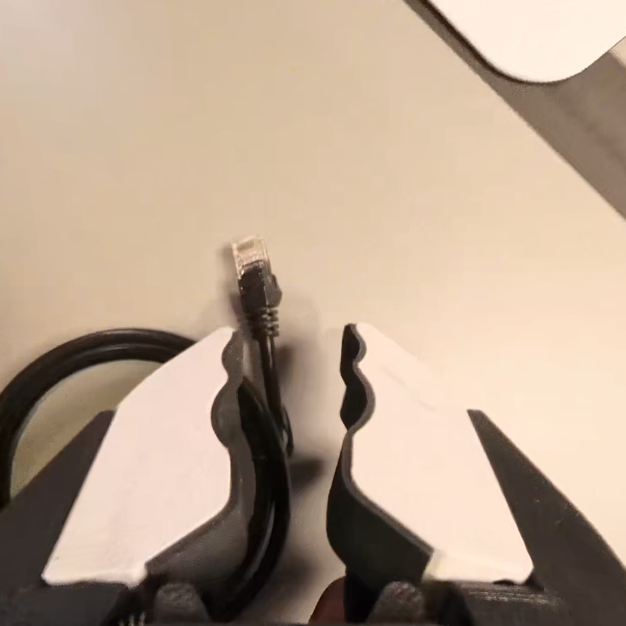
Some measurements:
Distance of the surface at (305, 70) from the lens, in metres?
About 0.198 metres.

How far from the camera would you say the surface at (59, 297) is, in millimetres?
About 177 millimetres.

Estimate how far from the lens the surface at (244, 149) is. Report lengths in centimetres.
About 19.1 centimetres.

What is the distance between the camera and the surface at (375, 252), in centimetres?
About 18.2 centimetres.

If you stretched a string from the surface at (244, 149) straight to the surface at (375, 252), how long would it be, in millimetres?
About 71 millimetres.

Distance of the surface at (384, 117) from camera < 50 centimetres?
Yes.

